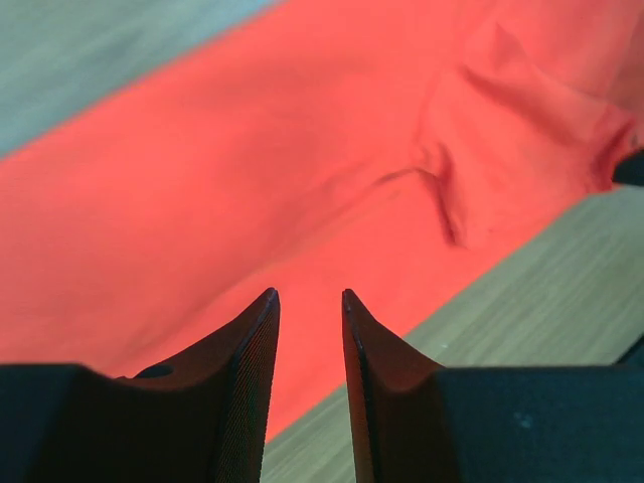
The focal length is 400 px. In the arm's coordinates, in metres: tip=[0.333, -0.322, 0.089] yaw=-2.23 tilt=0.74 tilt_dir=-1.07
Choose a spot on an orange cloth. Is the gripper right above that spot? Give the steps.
Orange cloth: pixel (374, 146)
Spot straight below the gripper: (268, 255)
Offset right in the picture ≈ 0.062 m
Offset up in the picture ≈ 0.059 m
Picture right, in the arm's axes = (cos(yaw), sin(yaw)) = (cos(-2.23), sin(-2.23)) = (-0.612, -0.790)
Picture up, in the arm's axes = (-sin(yaw), cos(yaw)) = (0.790, -0.612)
Move = offset right × picture right + offset up × picture up = 0.062 × (-0.612, -0.790) + 0.059 × (0.790, -0.612) = (0.009, -0.085) m
Goal = tip + move = (0.333, -0.322) + (0.009, -0.085) = (0.342, -0.407) m
Length of the move = √(0.009² + (-0.085)²) = 0.085 m
Lined up (within 0.02 m)? 0.085 ≥ 0.02, so no
